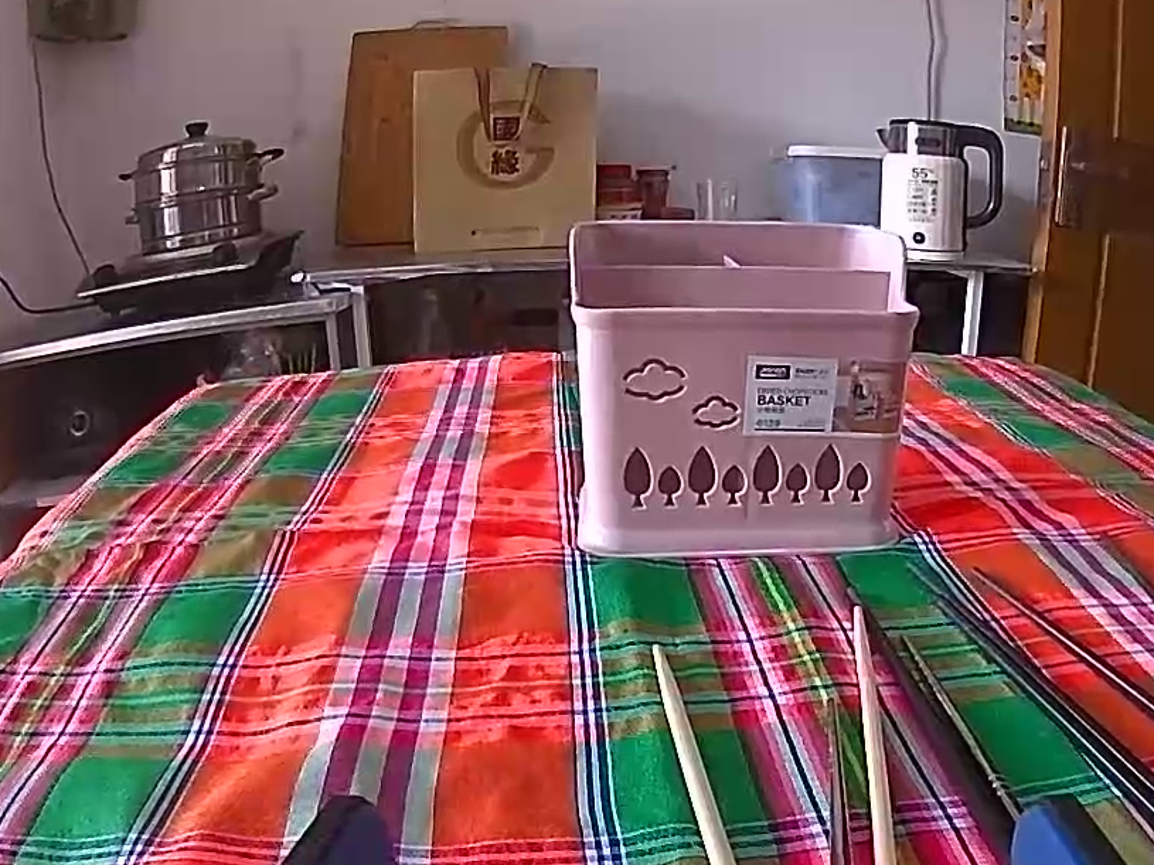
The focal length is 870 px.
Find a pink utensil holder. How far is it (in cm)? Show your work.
Position in the image: (735, 356)
Opposite edges: (580, 390), (904, 385)
Size in the image = √((904 − 580)² + (390 − 385)²) = 324 px
Actual size ≈ 13.8 cm
Distance from the camera = focal length × actual size ÷ size in the image = 870 × 13.8 ÷ 324 = 37.1 cm
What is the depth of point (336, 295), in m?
1.158
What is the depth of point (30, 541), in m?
0.380
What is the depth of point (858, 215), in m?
1.509
